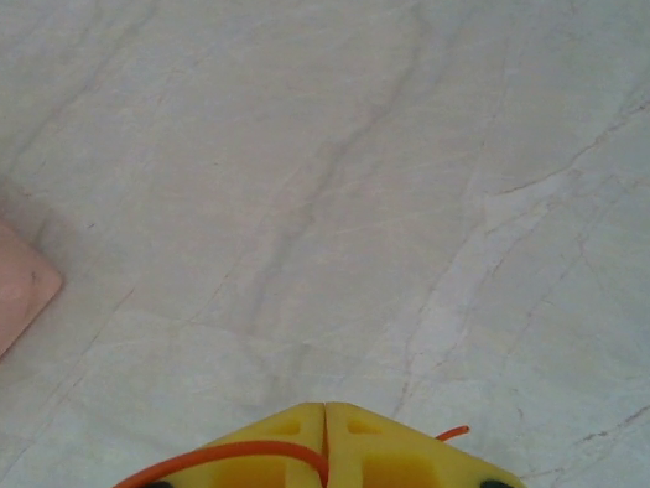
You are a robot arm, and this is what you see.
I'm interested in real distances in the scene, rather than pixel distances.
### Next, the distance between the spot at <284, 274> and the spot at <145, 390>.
Roughly 69mm.

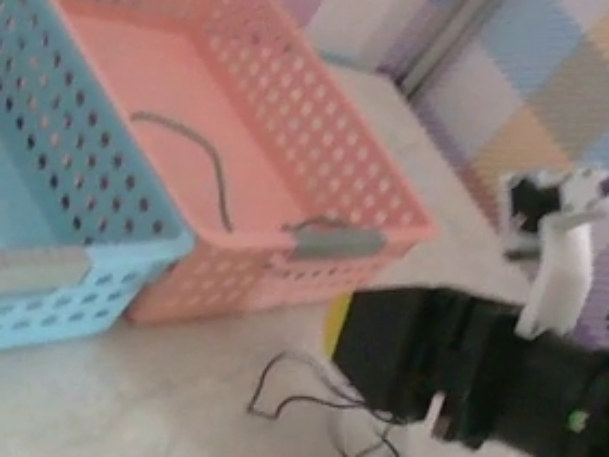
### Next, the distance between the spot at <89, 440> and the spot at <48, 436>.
Roughly 19mm.

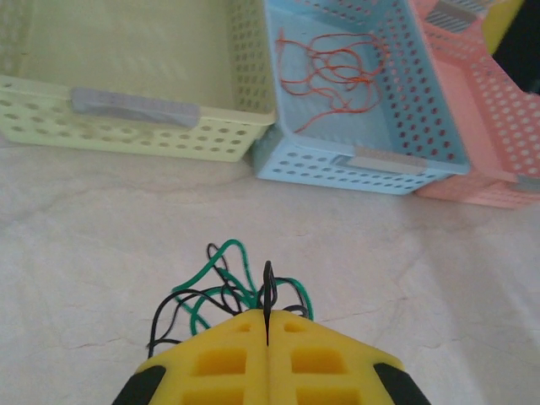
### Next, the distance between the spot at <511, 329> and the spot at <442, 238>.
Roughly 123mm.

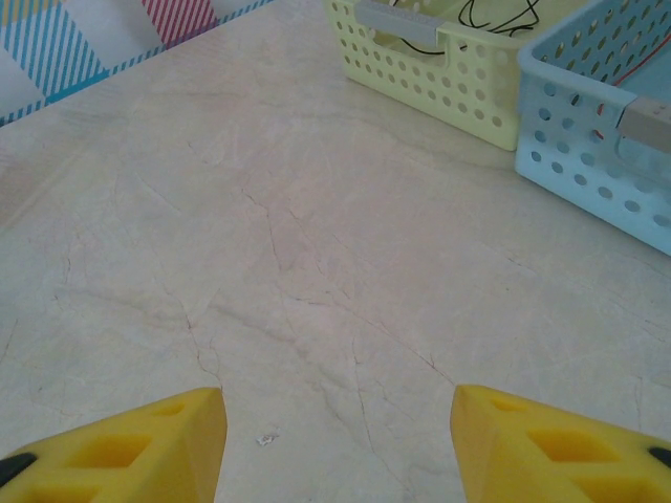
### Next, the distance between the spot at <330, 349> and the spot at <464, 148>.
Roughly 180mm.

